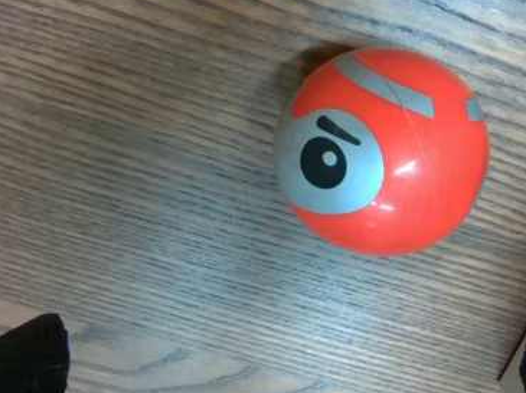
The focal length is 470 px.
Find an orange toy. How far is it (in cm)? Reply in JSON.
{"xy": [381, 143], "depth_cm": 10.7}
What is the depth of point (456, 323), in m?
0.192
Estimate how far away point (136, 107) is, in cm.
16.2
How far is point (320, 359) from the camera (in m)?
0.201
